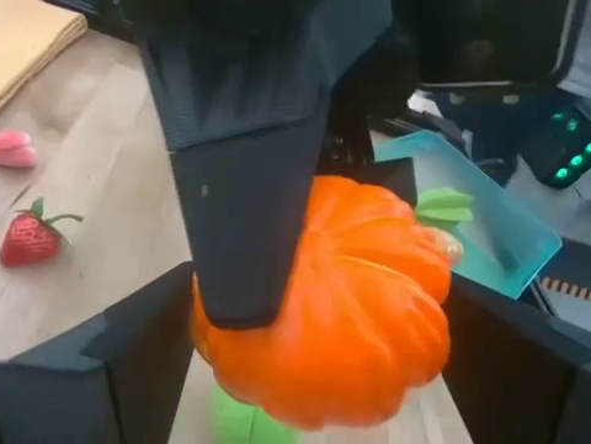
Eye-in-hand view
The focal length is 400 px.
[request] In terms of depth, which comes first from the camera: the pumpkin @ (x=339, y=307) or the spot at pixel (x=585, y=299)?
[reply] The pumpkin @ (x=339, y=307)
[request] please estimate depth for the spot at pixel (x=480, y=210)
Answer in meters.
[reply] Roughly 0.476 m
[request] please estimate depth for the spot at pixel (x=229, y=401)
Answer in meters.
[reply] Roughly 0.221 m
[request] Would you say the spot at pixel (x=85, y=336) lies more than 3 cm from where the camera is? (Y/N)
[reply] Y
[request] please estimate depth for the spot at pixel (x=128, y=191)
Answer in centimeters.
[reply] Roughly 32.4 cm
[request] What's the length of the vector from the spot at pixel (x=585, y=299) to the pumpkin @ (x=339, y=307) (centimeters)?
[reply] Roughly 257.5 cm
